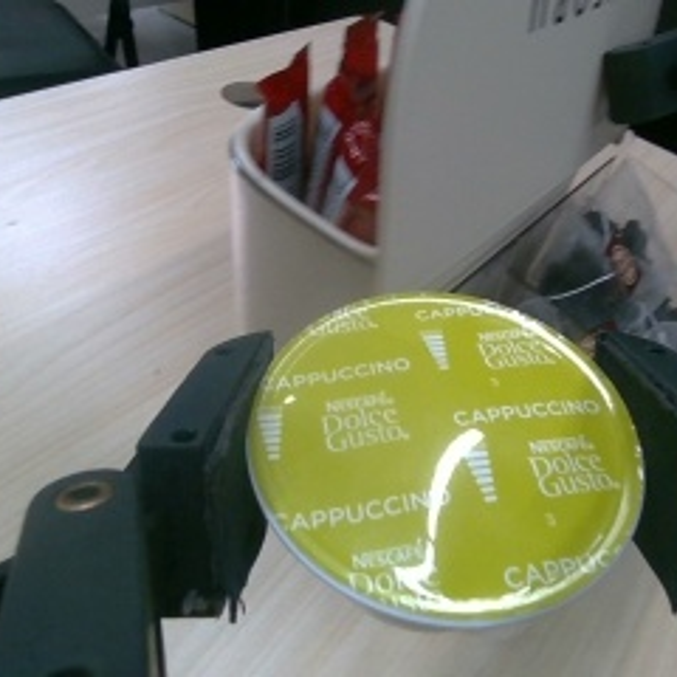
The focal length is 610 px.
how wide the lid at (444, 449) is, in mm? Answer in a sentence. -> Width-wise, the lid at (444, 449) comes in at 51 millimeters.
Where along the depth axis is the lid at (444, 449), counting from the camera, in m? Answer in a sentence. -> The depth of the lid at (444, 449) is 0.080 meters.
